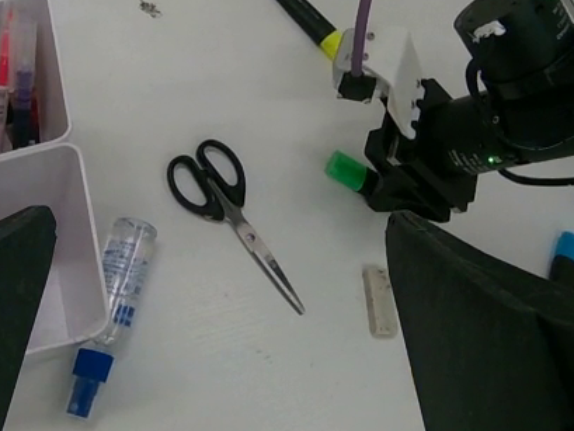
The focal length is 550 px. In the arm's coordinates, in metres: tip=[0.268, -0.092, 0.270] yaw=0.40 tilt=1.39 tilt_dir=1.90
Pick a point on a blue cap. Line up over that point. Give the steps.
Blue cap: pixel (91, 365)
Going straight down, the gripper lands at: (91, 349)
Error right in the picture ≈ 0.001 m
Error up in the picture ≈ -0.009 m
Picture right, in the arm's axes = (cos(yaw), sin(yaw)) = (cos(0.40), sin(0.40)) = (0.921, 0.389)
Picture up, in the arm's axes = (-sin(yaw), cos(yaw)) = (-0.389, 0.921)
Move = error right · picture right + error up · picture up = 0.001 · (0.921, 0.389) + (-0.009) · (-0.389, 0.921) = (0.004, -0.008) m
Target = tip + move = (0.268, -0.092) + (0.004, -0.008) = (0.272, -0.100) m
Distance to move = √(0.004² + (-0.008)²) = 0.009 m
Lined up already (within 0.02 m)? 0.009 < 0.02, so yes
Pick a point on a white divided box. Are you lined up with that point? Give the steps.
White divided box: pixel (80, 267)
Going straight down, the gripper lands at: (91, 349)
Error right in the picture ≈ -0.019 m
Error up in the picture ≈ 0.033 m
Picture right, in the arm's axes = (cos(yaw), sin(yaw)) = (cos(0.40), sin(0.40)) = (0.921, 0.389)
Picture up, in the arm's axes = (-sin(yaw), cos(yaw)) = (-0.389, 0.921)
Move = error right · picture right + error up · picture up = -0.019 · (0.921, 0.389) + 0.033 · (-0.389, 0.921) = (-0.030, 0.023) m
Target = tip + move = (0.268, -0.092) + (-0.030, 0.023) = (0.238, -0.069) m
Distance to move = √((-0.030)² + 0.023²) = 0.038 m
Lined up (within 0.02 m)? 0.038 ≥ 0.02, so no
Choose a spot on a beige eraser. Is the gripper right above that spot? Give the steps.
Beige eraser: pixel (379, 299)
Going straight down, the gripper lands at: (91, 349)
Error right in the picture ≈ 0.225 m
Error up in the picture ≈ 0.055 m
Picture right, in the arm's axes = (cos(yaw), sin(yaw)) = (cos(0.40), sin(0.40)) = (0.921, 0.389)
Picture up, in the arm's axes = (-sin(yaw), cos(yaw)) = (-0.389, 0.921)
Move = error right · picture right + error up · picture up = 0.225 · (0.921, 0.389) + 0.055 · (-0.389, 0.921) = (0.186, 0.138) m
Target = tip + move = (0.268, -0.092) + (0.186, 0.138) = (0.454, 0.046) m
Distance to move = √(0.186² + 0.138²) = 0.232 m
Lined up (within 0.02 m)? 0.232 ≥ 0.02, so no
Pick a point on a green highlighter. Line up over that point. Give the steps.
Green highlighter: pixel (351, 173)
Going straight down, the gripper lands at: (91, 349)
Error right in the picture ≈ 0.201 m
Error up in the picture ≈ 0.159 m
Picture right, in the arm's axes = (cos(yaw), sin(yaw)) = (cos(0.40), sin(0.40)) = (0.921, 0.389)
Picture up, in the arm's axes = (-sin(yaw), cos(yaw)) = (-0.389, 0.921)
Move = error right · picture right + error up · picture up = 0.201 · (0.921, 0.389) + 0.159 · (-0.389, 0.921) = (0.123, 0.225) m
Target = tip + move = (0.268, -0.092) + (0.123, 0.225) = (0.391, 0.133) m
Distance to move = √(0.123² + 0.225²) = 0.256 m
Lined up already (within 0.02 m)? 0.256 ≥ 0.02, so no
